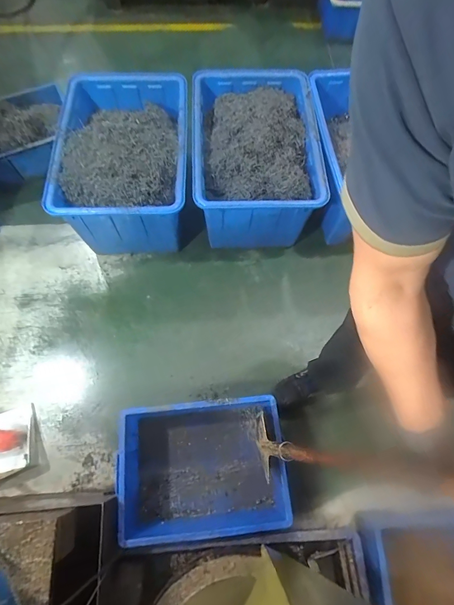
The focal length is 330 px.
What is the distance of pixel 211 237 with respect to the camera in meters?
1.287

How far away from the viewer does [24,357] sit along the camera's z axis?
4.094ft

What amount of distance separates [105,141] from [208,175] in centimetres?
36.3

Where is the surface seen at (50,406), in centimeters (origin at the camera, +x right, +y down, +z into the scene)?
(-63.0, 36.9, 118.5)

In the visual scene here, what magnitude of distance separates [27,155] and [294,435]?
1.521 m

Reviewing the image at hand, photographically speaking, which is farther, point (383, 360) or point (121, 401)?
point (121, 401)

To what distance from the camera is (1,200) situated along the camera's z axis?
1.426 metres

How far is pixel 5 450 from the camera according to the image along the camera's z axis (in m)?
1.077

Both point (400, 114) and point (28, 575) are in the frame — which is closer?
point (400, 114)

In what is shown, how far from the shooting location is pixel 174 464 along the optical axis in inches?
43.48

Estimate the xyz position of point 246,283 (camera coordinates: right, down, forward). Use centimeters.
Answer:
(8.3, -8.1, 139.6)

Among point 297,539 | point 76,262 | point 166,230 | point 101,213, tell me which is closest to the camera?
point 297,539

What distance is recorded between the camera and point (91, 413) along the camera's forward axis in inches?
45.99

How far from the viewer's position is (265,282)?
139.5 centimetres

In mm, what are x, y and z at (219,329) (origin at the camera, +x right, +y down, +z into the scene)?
(-29, 106, 1300)

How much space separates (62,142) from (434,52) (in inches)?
48.74

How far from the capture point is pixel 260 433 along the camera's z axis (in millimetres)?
935

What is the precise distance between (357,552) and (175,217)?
1166 mm

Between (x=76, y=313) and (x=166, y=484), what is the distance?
695 millimetres

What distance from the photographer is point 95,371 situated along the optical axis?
122.8 cm

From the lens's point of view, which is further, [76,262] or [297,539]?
[76,262]

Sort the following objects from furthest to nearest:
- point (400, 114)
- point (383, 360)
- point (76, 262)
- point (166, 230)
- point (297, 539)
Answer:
1. point (76, 262)
2. point (166, 230)
3. point (297, 539)
4. point (383, 360)
5. point (400, 114)

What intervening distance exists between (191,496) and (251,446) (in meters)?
0.246
